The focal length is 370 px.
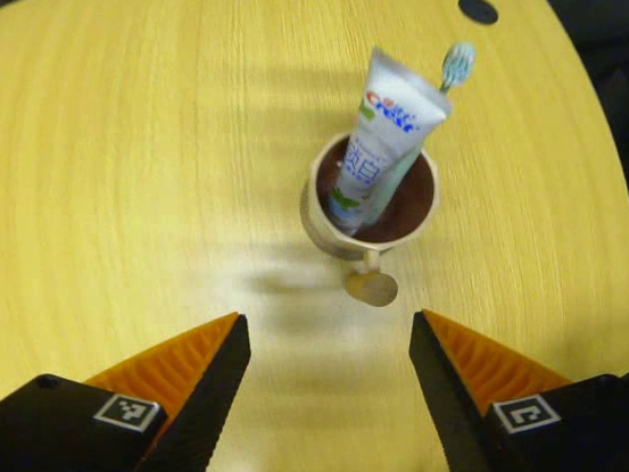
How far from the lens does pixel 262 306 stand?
316 millimetres

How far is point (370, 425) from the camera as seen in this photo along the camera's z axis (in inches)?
12.30

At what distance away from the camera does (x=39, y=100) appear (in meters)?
0.311

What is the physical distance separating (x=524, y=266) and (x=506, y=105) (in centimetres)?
19.4

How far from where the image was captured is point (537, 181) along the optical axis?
32.3 centimetres

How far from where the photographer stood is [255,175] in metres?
0.320

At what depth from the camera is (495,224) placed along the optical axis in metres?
0.322

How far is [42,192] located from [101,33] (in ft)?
0.731

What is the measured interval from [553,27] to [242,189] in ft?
1.469

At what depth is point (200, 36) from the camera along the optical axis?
318mm

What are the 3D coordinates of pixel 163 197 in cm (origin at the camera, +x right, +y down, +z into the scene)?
(-14.1, -3.6, 31.6)

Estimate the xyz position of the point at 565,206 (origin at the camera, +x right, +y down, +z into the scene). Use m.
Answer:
(0.269, -0.025, 0.323)

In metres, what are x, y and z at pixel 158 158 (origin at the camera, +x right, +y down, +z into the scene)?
(-0.150, -0.078, 0.317)

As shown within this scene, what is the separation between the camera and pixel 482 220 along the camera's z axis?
322 mm

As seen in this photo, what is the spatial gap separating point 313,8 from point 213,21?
113 millimetres

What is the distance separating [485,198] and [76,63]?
48.4 centimetres

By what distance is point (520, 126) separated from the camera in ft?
1.064
